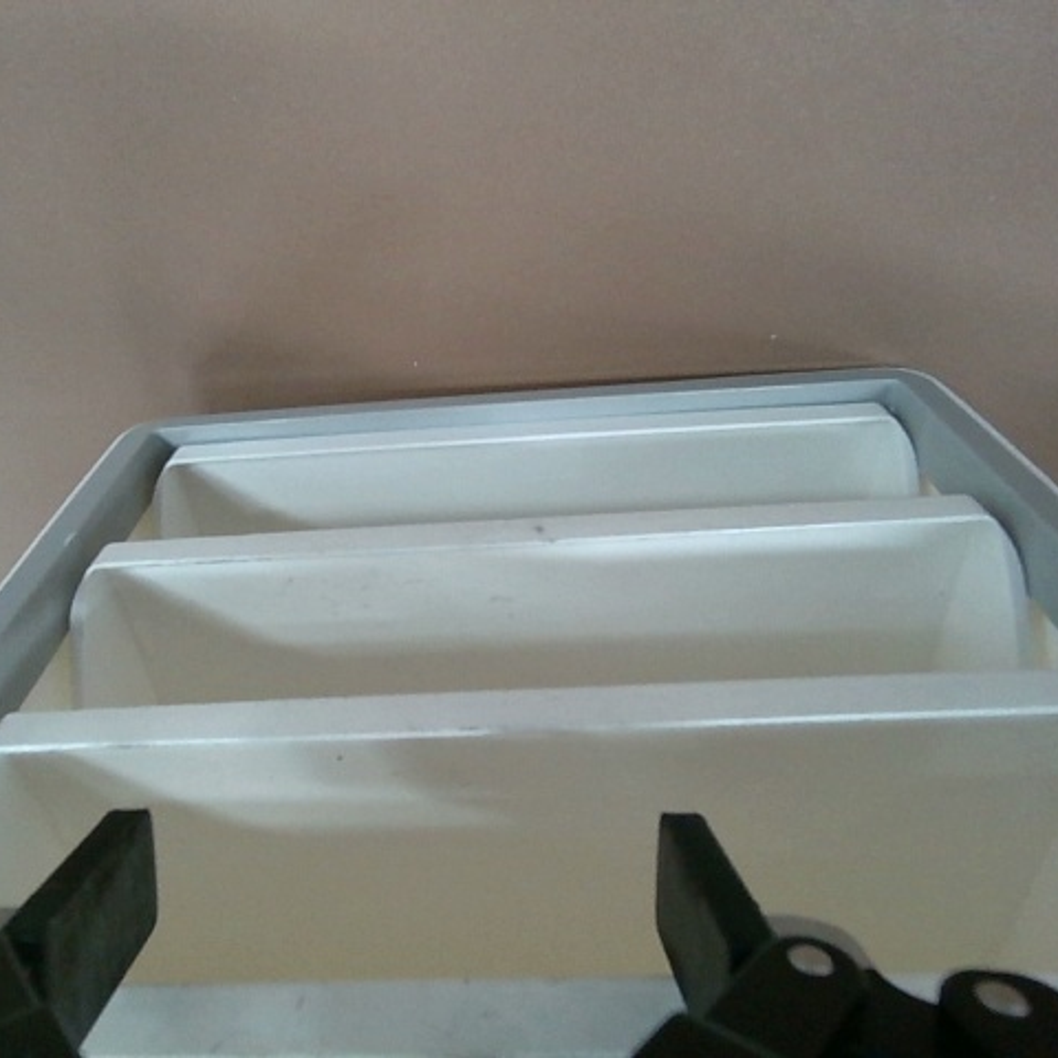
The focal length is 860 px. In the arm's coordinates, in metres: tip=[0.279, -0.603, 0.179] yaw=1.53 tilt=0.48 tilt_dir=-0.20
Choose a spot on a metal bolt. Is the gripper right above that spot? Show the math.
Metal bolt: at (997, 997)
Where the gripper would land: (405, 861)
Gap right in the picture ≈ 0.074 m
Gap up in the picture ≈ 0.045 m (as if seen from straight overhead; perspective puts the point's pixel below the landing spot)
Picture right, in the arm's axes = (cos(yaw), sin(yaw)) = (cos(1.53), sin(1.53)) = (0.041, 0.999)
Picture up, in the arm's axes = (-sin(yaw), cos(yaw)) = (-0.999, 0.041)
Move = gap right · picture right + gap up · picture up = 0.074 · (0.041, 0.999) + 0.045 · (-0.999, 0.041) = (-0.042, 0.076) m
Goal = tip + move = (0.279, -0.603) + (-0.042, 0.076) = (0.237, -0.527) m
Distance to move = √((-0.042)² + 0.076²) = 0.087 m
Lined up (within 0.02 m)? 0.087 ≥ 0.02, so no
